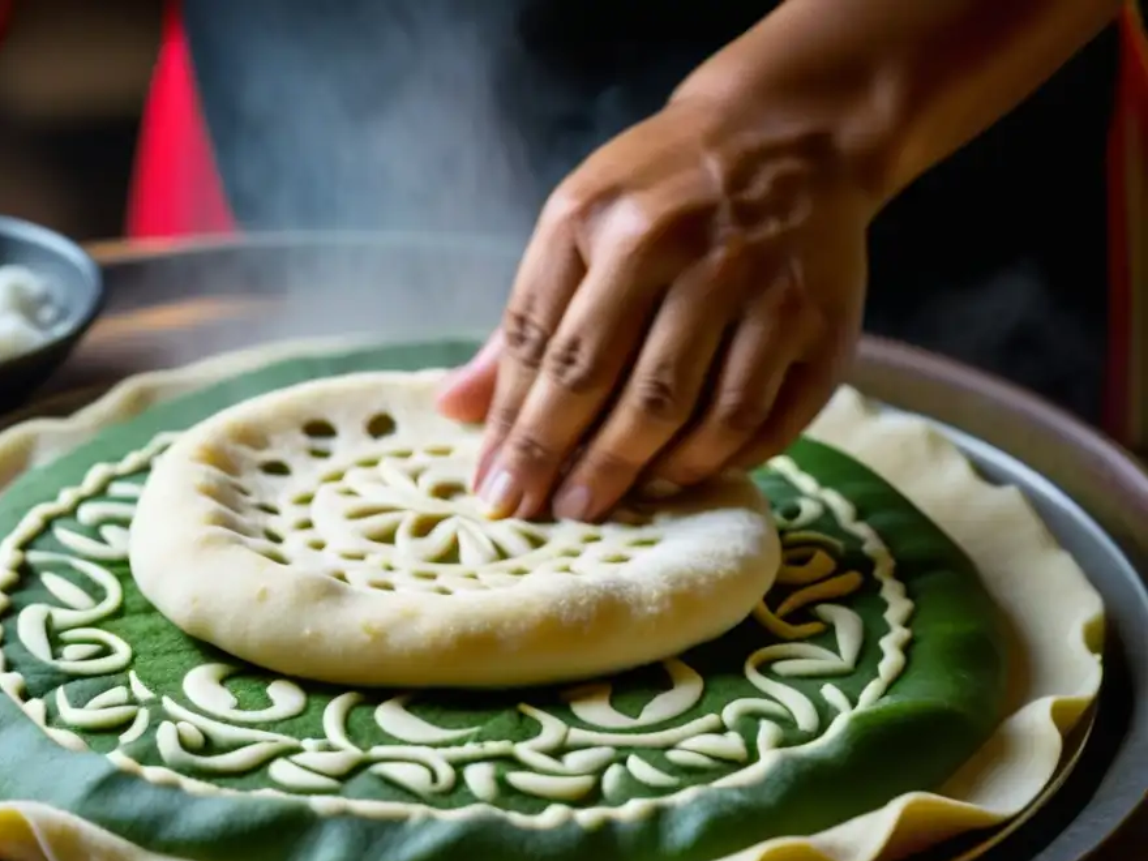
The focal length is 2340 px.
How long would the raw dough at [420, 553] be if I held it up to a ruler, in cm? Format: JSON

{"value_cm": 21.1}

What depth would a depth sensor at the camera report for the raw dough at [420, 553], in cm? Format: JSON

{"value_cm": 79.1}

